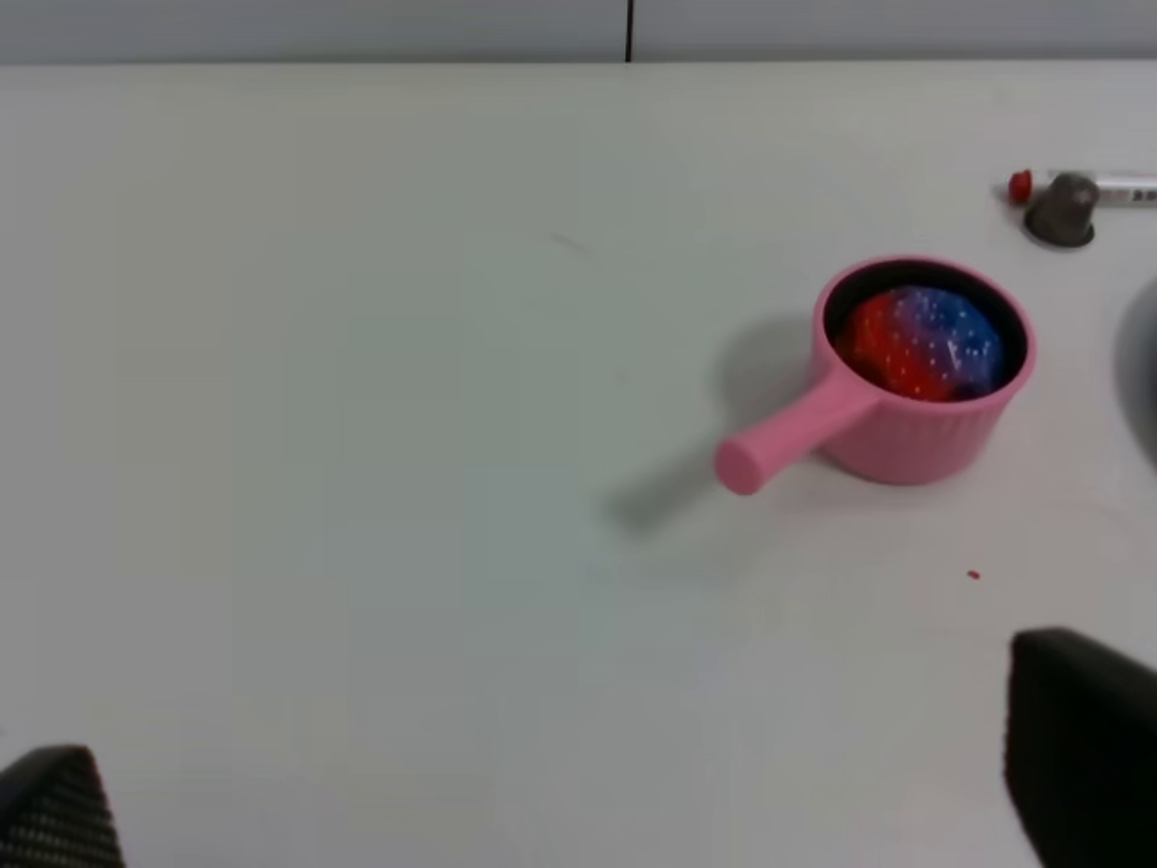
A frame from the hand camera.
**Counting pixel columns from the left edge, does the ball come before the middle column?**
No

**Mirror this picture across its horizontal midline: is the ball now right or left of centre?**
Right

